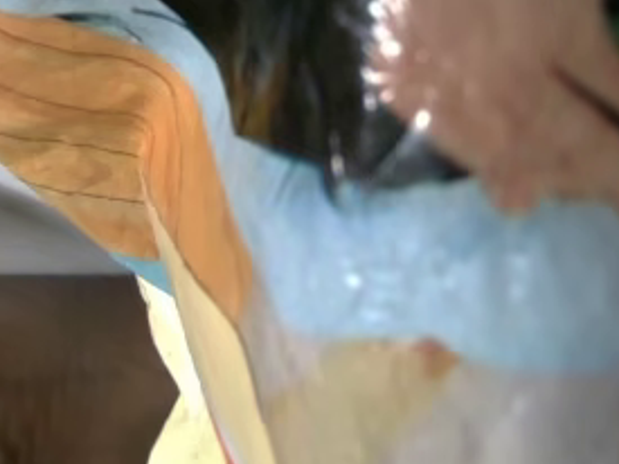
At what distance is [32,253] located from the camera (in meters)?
0.577

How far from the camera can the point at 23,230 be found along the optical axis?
0.535m

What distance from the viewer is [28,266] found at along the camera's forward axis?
609mm

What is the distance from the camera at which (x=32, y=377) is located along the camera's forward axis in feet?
1.723

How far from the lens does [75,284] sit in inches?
22.12

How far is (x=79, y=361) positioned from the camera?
49.9cm

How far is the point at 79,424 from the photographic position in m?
0.458
